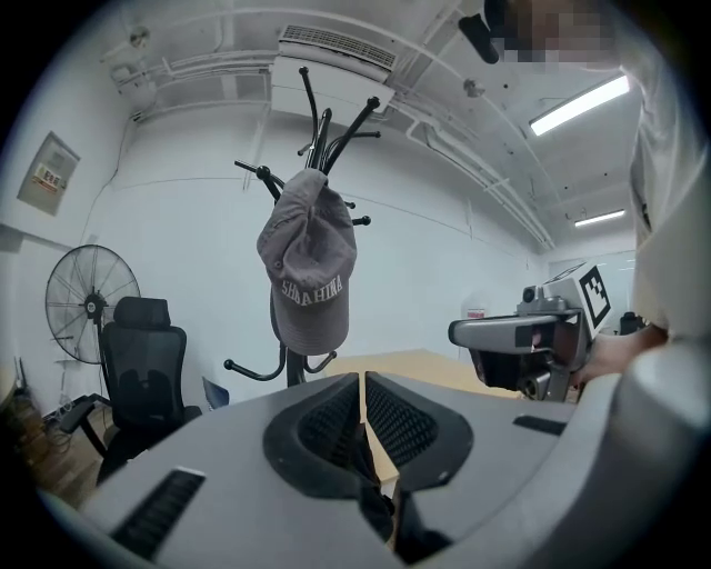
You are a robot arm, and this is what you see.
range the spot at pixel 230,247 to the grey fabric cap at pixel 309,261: 126 cm.
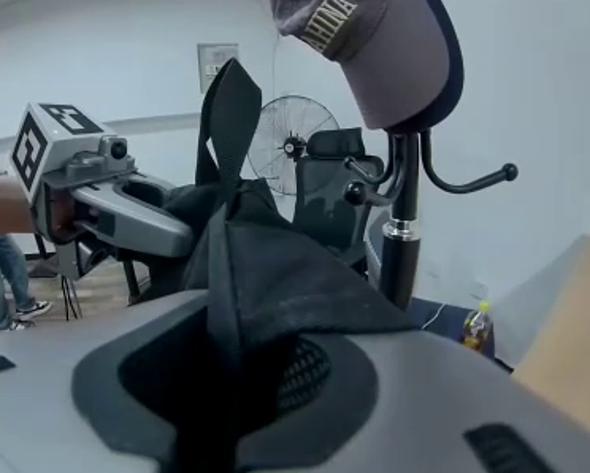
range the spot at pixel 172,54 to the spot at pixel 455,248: 290 cm.
